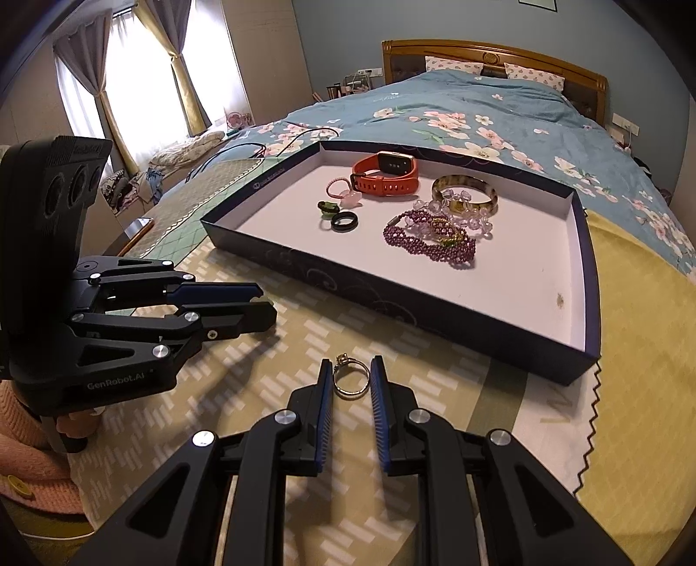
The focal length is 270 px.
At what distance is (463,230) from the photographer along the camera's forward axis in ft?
0.564

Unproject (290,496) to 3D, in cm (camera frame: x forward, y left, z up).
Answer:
(9.6, 2.7, -8.8)

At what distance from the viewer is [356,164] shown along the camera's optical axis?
250 millimetres

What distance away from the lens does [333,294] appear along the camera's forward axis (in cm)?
16.7

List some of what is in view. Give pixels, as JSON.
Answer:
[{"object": "thin gold ring", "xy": [350, 378]}]

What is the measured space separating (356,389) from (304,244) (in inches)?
4.88

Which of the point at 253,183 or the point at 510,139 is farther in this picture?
the point at 510,139

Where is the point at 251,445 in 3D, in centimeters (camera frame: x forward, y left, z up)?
(6.2, 2.7, -3.9)

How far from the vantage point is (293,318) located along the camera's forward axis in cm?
16.0

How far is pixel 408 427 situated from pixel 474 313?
59 mm

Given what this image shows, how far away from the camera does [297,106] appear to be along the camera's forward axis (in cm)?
219.3

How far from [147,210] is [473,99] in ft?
7.149

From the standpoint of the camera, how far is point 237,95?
1734mm

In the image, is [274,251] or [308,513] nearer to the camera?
[308,513]

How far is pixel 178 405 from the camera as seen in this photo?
131 mm

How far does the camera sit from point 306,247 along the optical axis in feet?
0.661

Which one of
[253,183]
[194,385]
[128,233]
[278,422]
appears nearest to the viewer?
[278,422]

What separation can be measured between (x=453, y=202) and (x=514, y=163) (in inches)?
15.22
